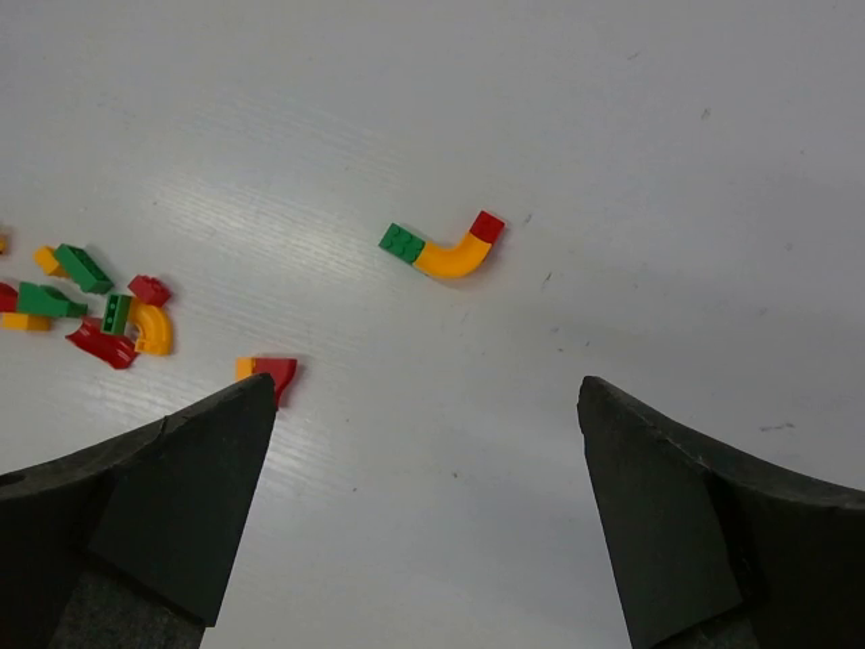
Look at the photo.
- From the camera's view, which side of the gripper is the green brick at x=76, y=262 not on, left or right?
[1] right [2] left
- [1]
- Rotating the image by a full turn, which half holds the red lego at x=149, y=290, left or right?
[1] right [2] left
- [2]
